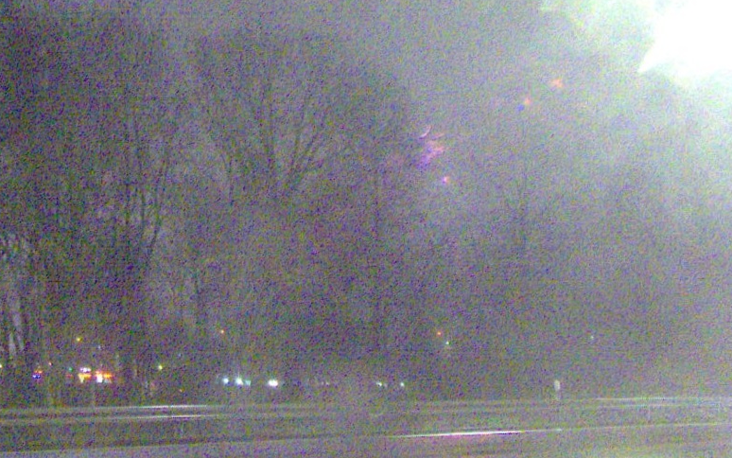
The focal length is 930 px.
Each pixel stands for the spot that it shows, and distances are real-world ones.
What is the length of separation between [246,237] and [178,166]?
14.4ft

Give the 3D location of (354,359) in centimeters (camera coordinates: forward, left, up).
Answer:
(4340, 59, -572)

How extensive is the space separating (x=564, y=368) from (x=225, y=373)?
13.2 m

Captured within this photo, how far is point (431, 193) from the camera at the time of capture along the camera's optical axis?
43409mm

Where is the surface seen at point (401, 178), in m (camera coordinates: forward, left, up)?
(42.58, -1.39, 2.09)

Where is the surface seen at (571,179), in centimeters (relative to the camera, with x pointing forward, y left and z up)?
(6053, -1185, 264)

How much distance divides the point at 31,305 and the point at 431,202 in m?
23.2

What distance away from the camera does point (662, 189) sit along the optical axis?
2566 inches

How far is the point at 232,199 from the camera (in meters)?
23.0

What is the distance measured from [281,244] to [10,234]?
7.05m

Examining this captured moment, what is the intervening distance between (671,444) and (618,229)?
154 ft

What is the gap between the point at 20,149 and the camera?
21013mm

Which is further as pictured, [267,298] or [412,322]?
[412,322]

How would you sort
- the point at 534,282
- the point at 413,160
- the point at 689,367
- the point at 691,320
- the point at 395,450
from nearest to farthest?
1. the point at 395,450
2. the point at 689,367
3. the point at 691,320
4. the point at 413,160
5. the point at 534,282

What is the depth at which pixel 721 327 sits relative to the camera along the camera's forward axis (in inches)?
1535

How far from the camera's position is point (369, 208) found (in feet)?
145

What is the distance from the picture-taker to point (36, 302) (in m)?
24.7

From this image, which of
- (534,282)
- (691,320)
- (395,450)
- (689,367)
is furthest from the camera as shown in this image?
(534,282)

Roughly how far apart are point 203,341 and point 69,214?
14.2 metres

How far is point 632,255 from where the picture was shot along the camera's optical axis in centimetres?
5644

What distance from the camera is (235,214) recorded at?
23.9 meters

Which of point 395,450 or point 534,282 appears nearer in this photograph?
point 395,450

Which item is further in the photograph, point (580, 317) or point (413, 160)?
point (580, 317)
